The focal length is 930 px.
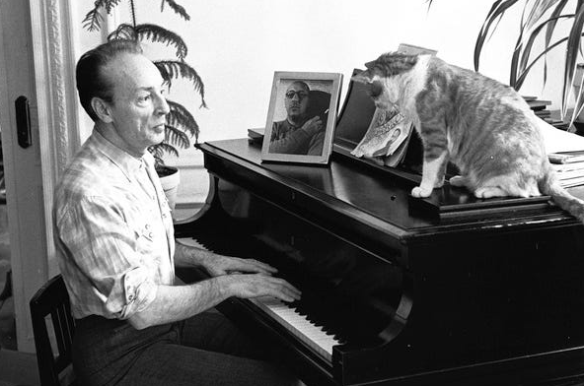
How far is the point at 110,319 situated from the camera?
234 cm

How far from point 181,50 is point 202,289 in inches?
56.6

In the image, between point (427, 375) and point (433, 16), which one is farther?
point (433, 16)

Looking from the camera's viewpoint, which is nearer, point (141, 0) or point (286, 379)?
point (286, 379)

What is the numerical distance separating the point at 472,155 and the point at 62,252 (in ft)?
3.34

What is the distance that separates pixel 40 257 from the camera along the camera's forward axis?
12.9 feet

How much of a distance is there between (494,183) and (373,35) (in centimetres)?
184

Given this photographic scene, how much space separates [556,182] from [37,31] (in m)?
2.30

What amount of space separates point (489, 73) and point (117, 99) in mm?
1970

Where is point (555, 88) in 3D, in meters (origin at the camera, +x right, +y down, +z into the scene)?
(1.09, -0.43, 3.82)

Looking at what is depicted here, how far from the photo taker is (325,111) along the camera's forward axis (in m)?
2.67

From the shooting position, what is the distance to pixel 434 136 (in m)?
2.14

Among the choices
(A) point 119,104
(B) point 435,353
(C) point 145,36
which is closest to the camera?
(B) point 435,353

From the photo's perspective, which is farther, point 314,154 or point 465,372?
point 314,154

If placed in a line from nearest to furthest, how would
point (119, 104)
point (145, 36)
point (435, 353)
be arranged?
point (435, 353), point (119, 104), point (145, 36)

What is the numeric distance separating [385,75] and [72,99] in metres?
1.87

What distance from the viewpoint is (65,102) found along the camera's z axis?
3719 mm

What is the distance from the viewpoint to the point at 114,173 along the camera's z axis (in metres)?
2.33

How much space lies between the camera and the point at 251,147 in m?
2.99

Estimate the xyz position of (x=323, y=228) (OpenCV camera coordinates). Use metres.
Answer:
(0.08, 0.09, 2.31)

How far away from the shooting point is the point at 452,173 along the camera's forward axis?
2315 millimetres

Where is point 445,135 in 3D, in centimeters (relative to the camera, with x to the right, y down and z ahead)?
(36, -13, 216)

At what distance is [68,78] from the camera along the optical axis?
370 centimetres
